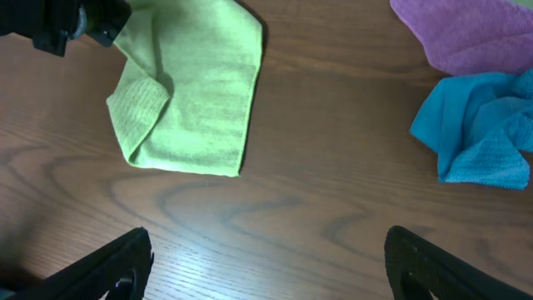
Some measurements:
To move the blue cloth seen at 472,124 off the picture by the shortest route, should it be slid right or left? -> right
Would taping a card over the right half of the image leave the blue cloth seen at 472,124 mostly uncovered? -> no
